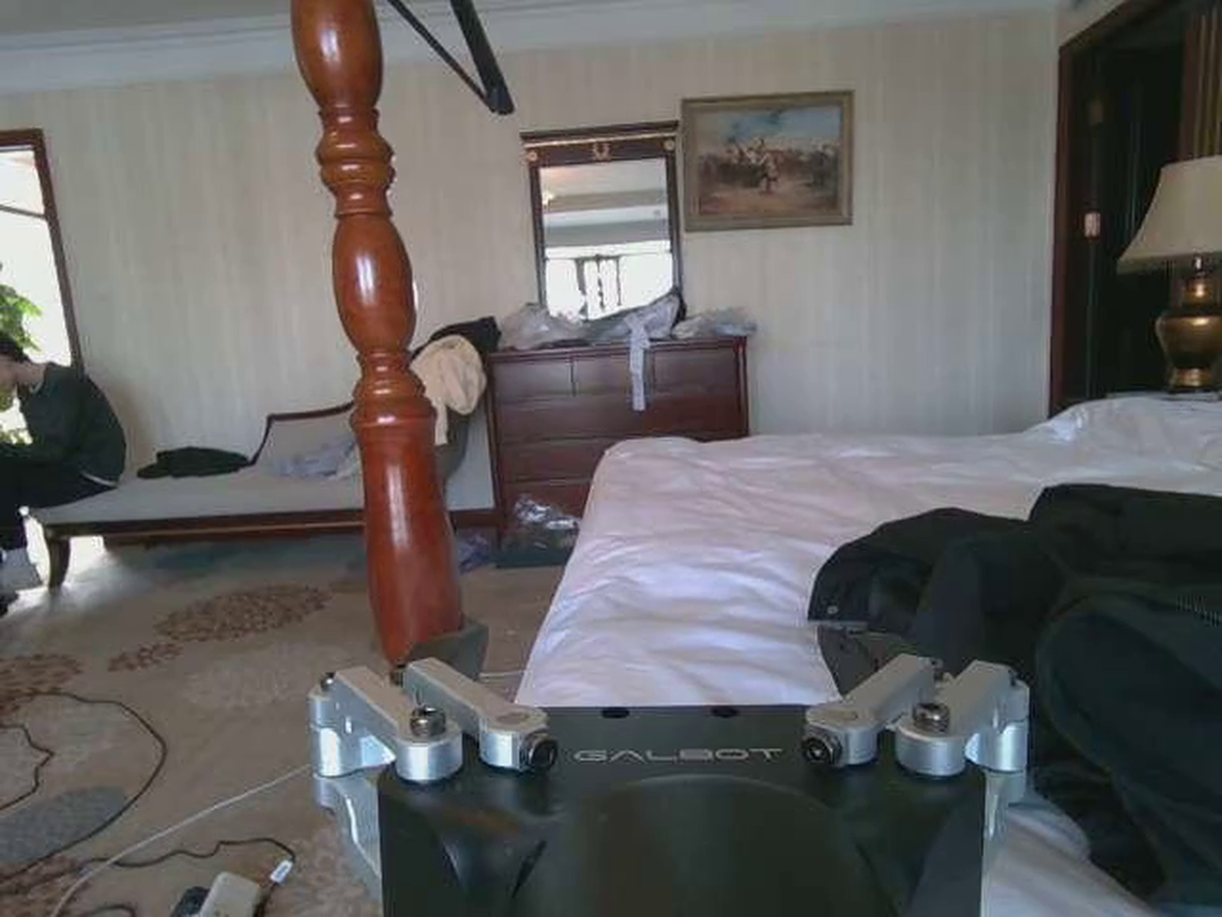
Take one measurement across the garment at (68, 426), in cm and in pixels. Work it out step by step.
Real span: about 39.8 cm
Edges: (60, 463), (82, 374)
Span in the image = sqrt((82 - 60)^2 + (463 - 374)^2) = 92 px
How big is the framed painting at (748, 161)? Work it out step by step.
Real span: about 80.3 cm
Edges: (684, 164), (850, 157)
Span in the image = sqrt((850 - 684)^2 + (164 - 157)^2) = 166 px
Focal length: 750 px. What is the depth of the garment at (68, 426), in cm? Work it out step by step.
Depth = focal length * real span / span in the image = 750 * 39.8 / 92 = 324.5 cm
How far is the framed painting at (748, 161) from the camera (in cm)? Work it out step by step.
Depth = focal length * real span / span in the image = 750 * 80.3 / 166 = 362.8 cm
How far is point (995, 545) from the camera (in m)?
0.448
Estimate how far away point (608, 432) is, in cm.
336.6
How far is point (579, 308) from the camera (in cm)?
371.3
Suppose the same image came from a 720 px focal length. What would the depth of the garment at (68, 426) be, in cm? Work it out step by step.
Depth = focal length * real span / span in the image = 720 * 39.8 / 92 = 311.5 cm
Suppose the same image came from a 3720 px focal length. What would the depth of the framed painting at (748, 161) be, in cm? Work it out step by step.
Depth = focal length * real span / span in the image = 3720 * 80.3 / 166 = 1799.5 cm
